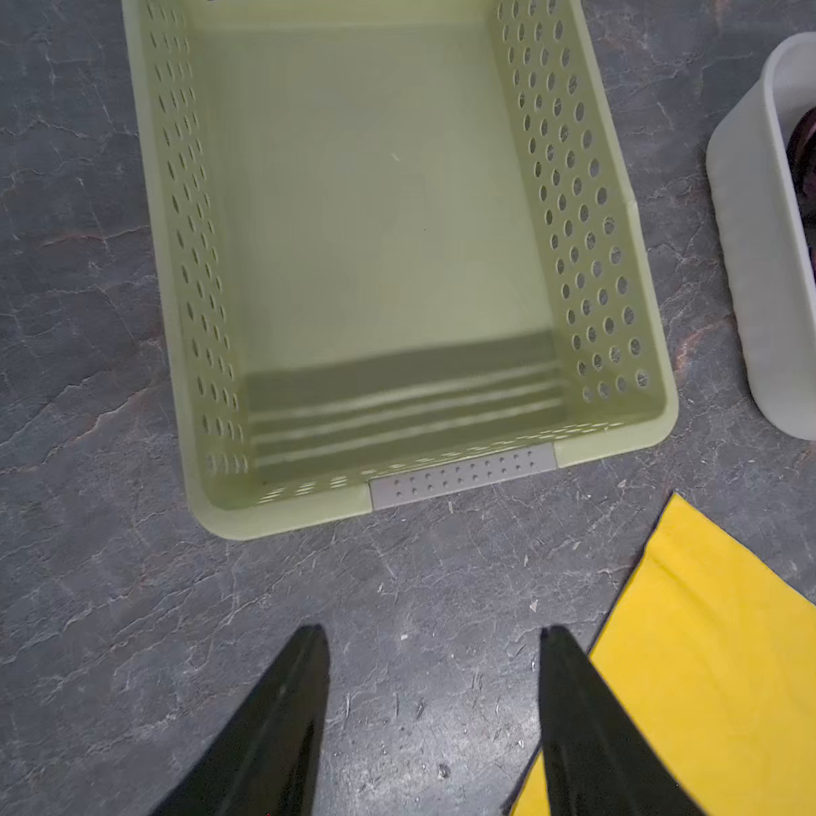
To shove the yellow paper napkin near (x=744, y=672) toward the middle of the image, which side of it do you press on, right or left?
Right.
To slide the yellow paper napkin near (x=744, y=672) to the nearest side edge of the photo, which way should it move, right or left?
Right.
